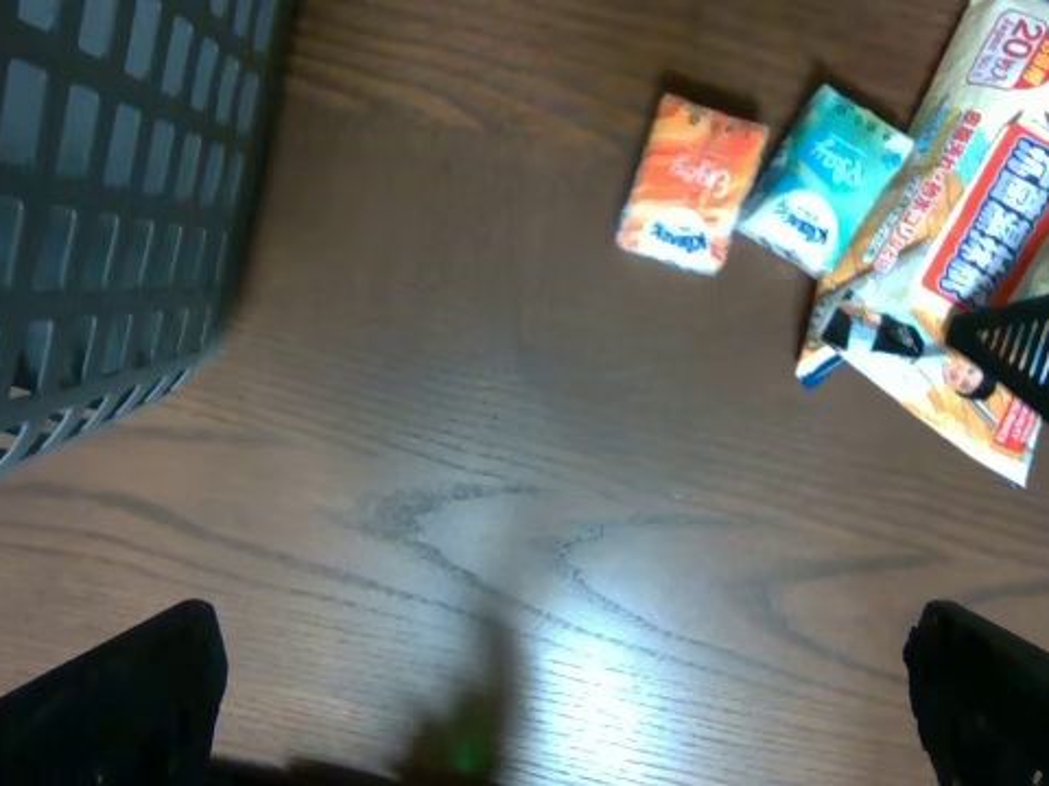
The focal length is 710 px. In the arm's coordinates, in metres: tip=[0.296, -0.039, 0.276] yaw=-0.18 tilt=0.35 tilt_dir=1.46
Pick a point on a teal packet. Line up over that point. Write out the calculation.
Teal packet: pixel (842, 156)
Spot straight below the gripper: (571, 400)
Offset right in the image ≈ 0.124 m
Offset up in the image ≈ 0.120 m
Image right, in the arm's axes = (cos(yaw), sin(yaw)) = (cos(-0.18), sin(-0.18)) = (0.984, -0.179)
Image up, in the arm's axes = (-sin(yaw), cos(yaw)) = (0.179, 0.984)
Move = offset right · image right + offset up · image up = 0.124 · (0.984, -0.179) + 0.120 · (0.179, 0.984) = (0.143, 0.096) m
Target = tip + move = (0.296, -0.039) + (0.143, 0.096) = (0.439, 0.057) m
Distance to move = √(0.143² + 0.096²) = 0.172 m
Lined up to begin with (within 0.02 m)? 0.172 ≥ 0.02, so no
